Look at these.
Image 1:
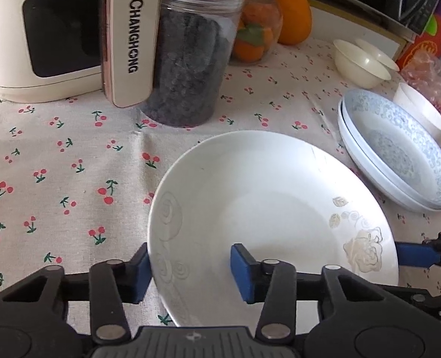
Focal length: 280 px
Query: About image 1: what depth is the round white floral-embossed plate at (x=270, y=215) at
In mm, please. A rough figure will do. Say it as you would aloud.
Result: one hundred ninety-five millimetres
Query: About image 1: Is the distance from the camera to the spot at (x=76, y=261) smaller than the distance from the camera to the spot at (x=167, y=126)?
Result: yep
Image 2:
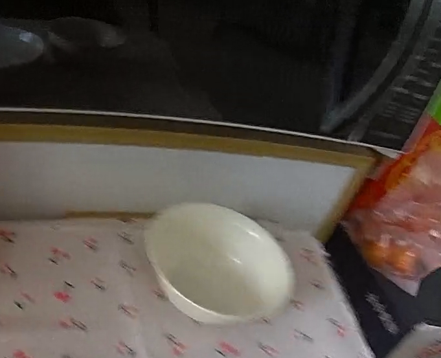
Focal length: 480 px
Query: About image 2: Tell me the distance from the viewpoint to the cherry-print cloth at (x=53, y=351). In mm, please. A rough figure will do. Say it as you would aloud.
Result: two hundred eighty-four millimetres
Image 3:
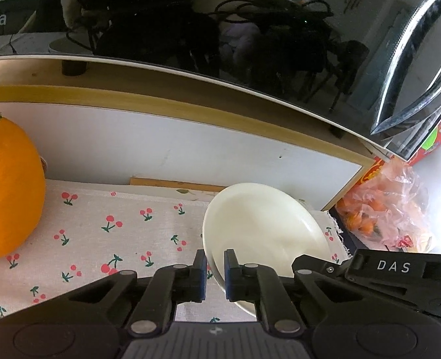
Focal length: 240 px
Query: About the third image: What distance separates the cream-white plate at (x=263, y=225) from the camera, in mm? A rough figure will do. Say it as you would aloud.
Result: two hundred millimetres
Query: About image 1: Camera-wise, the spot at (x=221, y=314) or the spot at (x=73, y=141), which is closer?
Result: the spot at (x=221, y=314)
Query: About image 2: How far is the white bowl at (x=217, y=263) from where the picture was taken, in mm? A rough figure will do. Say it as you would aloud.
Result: three hundred ninety-two millimetres
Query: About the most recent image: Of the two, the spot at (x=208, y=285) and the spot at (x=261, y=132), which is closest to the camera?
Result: the spot at (x=208, y=285)
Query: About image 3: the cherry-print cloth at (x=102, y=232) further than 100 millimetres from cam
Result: yep
